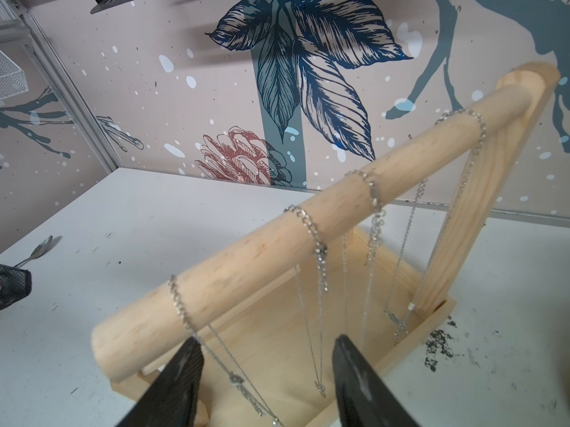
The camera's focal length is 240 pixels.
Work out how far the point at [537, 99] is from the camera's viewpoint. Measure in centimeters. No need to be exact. 14
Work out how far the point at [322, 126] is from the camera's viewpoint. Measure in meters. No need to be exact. 0.45
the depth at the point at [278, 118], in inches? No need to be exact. 19
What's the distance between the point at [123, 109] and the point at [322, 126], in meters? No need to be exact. 0.52
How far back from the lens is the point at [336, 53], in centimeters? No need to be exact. 38
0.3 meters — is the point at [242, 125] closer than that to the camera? Nope.
